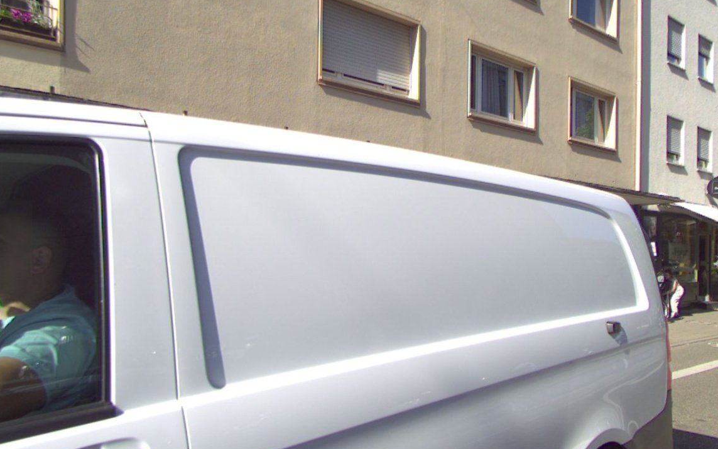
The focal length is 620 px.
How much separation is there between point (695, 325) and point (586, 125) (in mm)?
5280

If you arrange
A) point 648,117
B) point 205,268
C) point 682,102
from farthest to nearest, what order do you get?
1. point 682,102
2. point 648,117
3. point 205,268

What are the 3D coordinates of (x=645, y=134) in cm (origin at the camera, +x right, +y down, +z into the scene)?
(770, -230, 1726)

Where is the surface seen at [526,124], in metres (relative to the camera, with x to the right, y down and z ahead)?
(3.52, -2.03, 13.46)

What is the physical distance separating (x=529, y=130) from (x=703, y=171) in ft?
31.0

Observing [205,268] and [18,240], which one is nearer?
[18,240]

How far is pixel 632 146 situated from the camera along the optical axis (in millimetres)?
16746

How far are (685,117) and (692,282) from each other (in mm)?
4734

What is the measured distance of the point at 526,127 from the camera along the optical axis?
532 inches

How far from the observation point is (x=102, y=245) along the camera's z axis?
151 centimetres

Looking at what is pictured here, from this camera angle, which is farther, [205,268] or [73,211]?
[205,268]

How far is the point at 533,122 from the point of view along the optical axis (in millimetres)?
13827

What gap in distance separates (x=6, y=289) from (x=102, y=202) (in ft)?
0.96

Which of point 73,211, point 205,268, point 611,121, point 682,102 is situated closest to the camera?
point 73,211

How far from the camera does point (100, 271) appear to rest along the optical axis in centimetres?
149

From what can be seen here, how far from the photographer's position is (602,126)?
16.6 m

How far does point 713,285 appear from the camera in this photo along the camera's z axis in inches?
804

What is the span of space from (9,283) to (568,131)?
14.5 m

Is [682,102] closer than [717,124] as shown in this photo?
Yes

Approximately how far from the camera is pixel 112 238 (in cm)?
154

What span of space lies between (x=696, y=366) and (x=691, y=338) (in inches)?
145

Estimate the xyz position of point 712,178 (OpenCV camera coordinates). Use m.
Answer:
(11.24, -1.39, 20.37)

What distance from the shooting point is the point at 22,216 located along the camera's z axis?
4.63 feet
